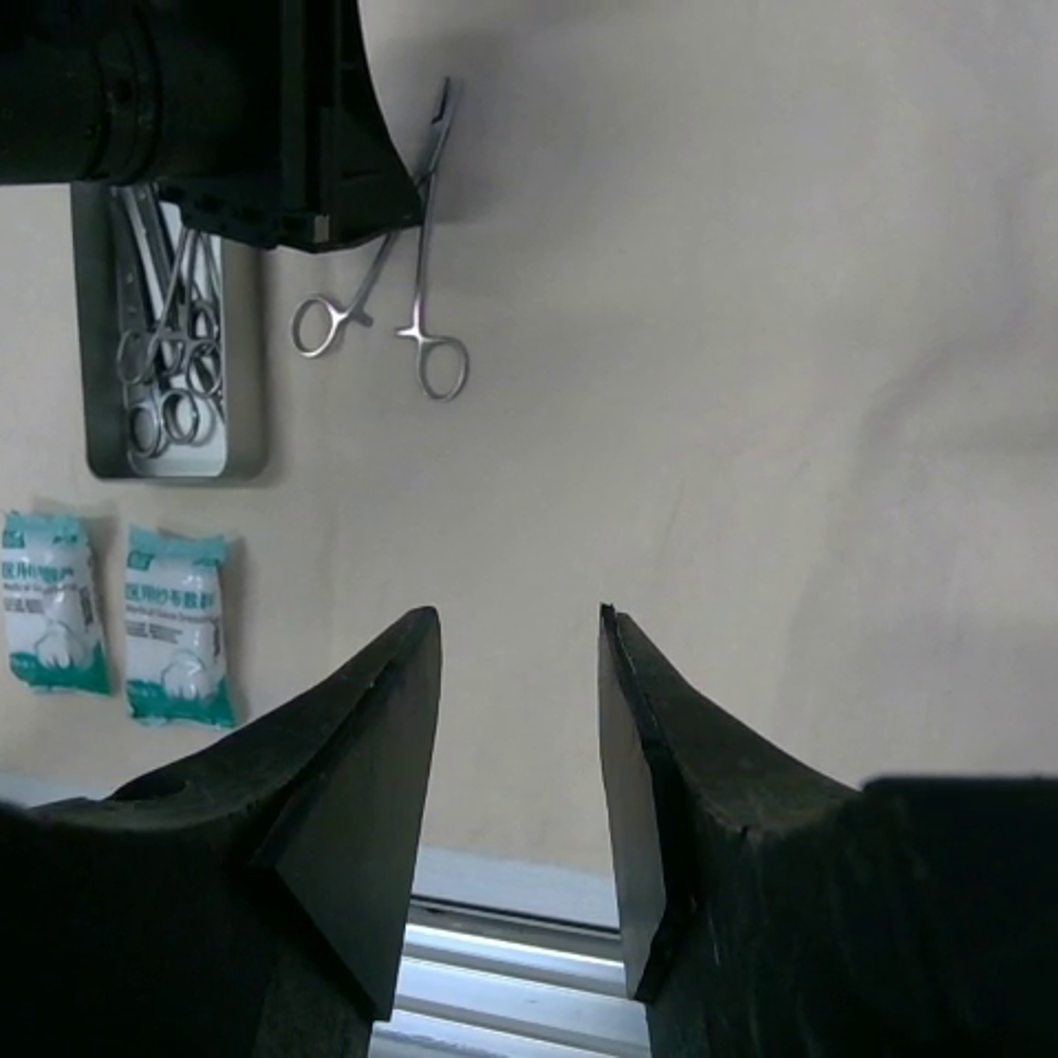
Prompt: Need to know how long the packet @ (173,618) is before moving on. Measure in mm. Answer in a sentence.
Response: At its longest, the packet @ (173,618) measures roughly 92 millimeters.

